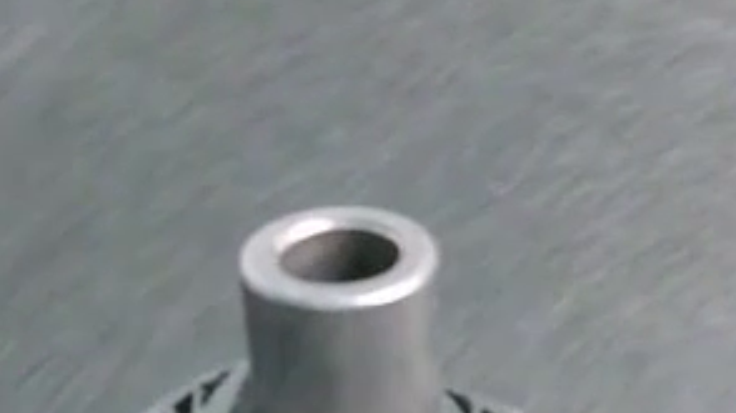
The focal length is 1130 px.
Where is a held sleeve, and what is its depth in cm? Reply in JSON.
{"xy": [334, 351], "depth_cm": 10.8}
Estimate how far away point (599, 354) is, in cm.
25.4
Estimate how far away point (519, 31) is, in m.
0.307
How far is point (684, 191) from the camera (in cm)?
28.0
